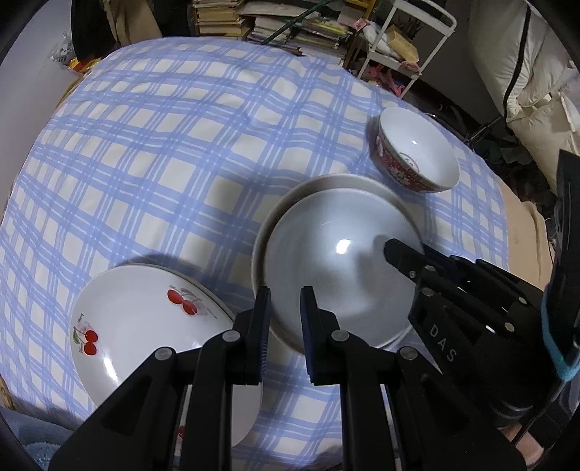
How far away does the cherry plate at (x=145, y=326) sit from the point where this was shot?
That's 15.9 cm.
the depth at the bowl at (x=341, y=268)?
It's 16.2 cm away.
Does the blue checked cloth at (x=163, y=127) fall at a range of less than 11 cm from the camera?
No.
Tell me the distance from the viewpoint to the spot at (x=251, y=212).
19.5 cm, roughly.
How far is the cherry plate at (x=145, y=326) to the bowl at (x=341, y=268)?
Best guess: 17.7 cm.
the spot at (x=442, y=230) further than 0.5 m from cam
No.
